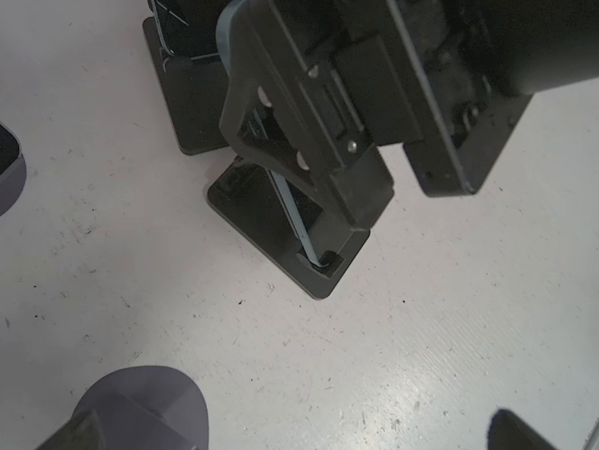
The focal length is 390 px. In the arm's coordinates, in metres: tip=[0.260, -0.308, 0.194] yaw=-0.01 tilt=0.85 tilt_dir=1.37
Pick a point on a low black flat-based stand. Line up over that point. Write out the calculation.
Low black flat-based stand: pixel (243, 198)
Where the gripper would land: (223, 381)
Offset right in the image ≈ 0.009 m
Offset up in the image ≈ 0.118 m
Image right, in the arm's axes = (cos(yaw), sin(yaw)) = (cos(-0.01), sin(-0.01)) = (1.000, -0.010)
Image up, in the arm's axes = (-sin(yaw), cos(yaw)) = (0.010, 1.000)
Move = offset right * image right + offset up * image up = 0.009 * (1.000, -0.010) + 0.118 * (0.010, 1.000) = (0.010, 0.118) m
Target = tip + move = (0.260, -0.308) + (0.010, 0.118) = (0.270, -0.190) m
Length of the move = sqrt(0.010^2 + 0.118^2) = 0.118 m
Lined up before moving (within 0.02 m)? 0.118 >= 0.02, so no
